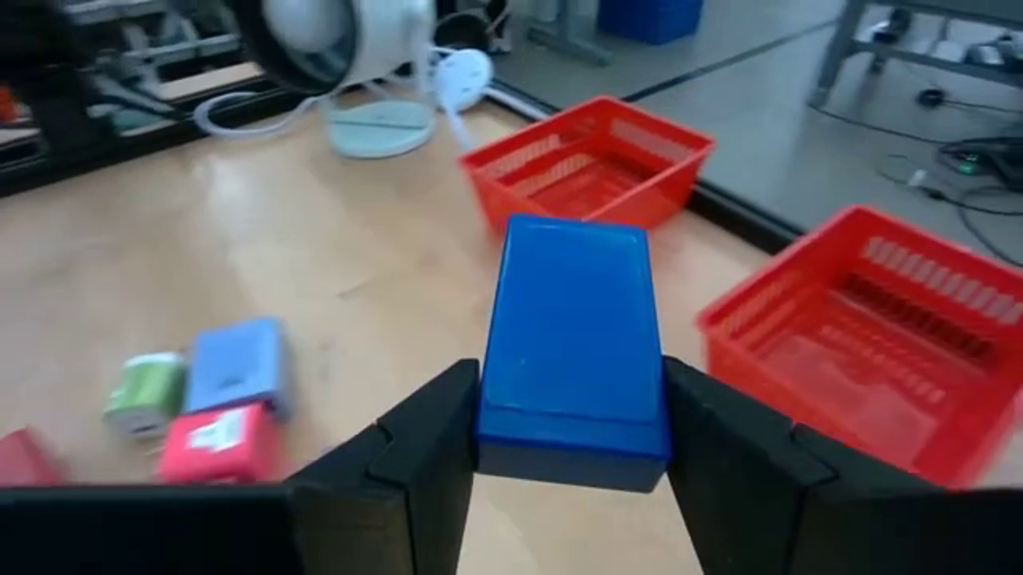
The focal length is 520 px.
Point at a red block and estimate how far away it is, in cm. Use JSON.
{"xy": [221, 448], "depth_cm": 22.5}
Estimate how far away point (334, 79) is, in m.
0.39
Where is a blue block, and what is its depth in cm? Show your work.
Pixel: (573, 412)
Edges: (488, 343), (661, 362)
Apparent size = sqrt((661 - 488)^2 + (362 - 343)^2) = 174 px
Real size: about 3.1 cm
Distance = focal length * real size / apparent size = 520 * 3.1 / 174 = 9.3 cm
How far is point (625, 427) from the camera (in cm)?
8.4
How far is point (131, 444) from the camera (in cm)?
26.4
